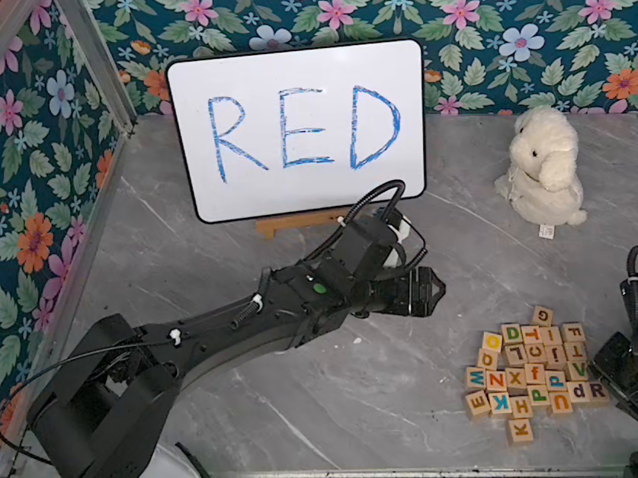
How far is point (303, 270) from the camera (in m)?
0.653
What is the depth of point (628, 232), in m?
1.046
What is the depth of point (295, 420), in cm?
83.9
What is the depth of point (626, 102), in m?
1.246
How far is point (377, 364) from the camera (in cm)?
89.3
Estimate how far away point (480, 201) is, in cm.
108.9
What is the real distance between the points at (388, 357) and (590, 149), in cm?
62.8
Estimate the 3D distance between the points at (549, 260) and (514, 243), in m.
0.066
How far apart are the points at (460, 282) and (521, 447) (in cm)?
27.6
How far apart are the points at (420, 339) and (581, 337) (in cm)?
25.5
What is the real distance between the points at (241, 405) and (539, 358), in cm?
46.5
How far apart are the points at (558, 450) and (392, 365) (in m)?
0.268
